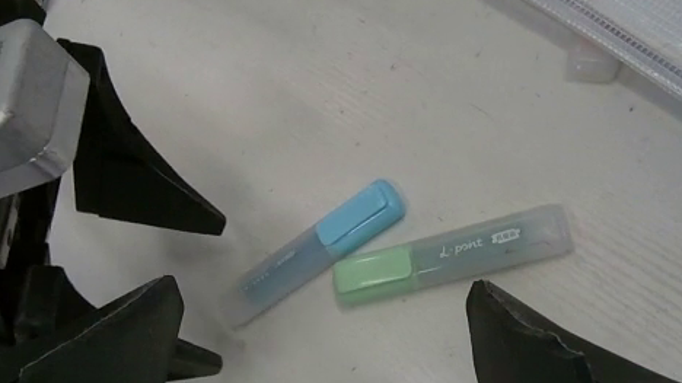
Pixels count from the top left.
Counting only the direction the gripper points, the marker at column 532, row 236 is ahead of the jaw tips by 80 mm.
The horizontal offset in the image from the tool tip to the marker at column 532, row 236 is 90 mm right.
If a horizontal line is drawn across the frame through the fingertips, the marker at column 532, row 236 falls above it.
